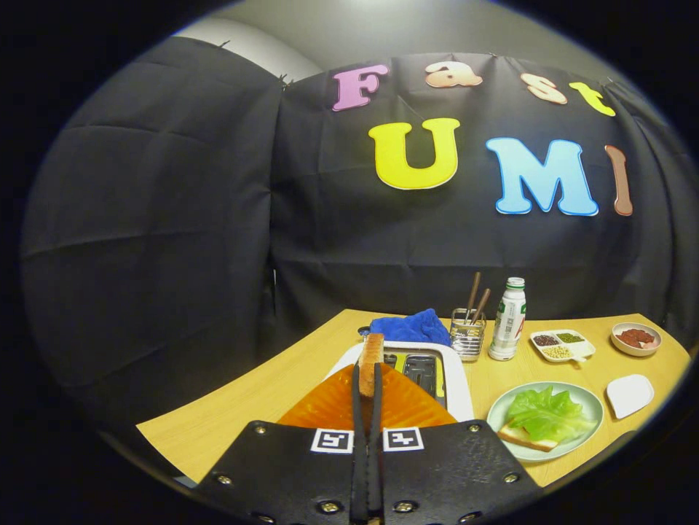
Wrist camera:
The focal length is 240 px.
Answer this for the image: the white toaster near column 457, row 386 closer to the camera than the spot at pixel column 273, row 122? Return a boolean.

true

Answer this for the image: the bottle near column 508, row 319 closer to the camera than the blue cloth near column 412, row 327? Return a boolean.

true

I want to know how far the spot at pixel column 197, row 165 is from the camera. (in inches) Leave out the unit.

24

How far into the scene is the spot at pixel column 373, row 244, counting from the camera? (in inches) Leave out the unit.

30

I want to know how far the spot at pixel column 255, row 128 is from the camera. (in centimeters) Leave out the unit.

78

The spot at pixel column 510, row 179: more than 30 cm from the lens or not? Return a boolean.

true

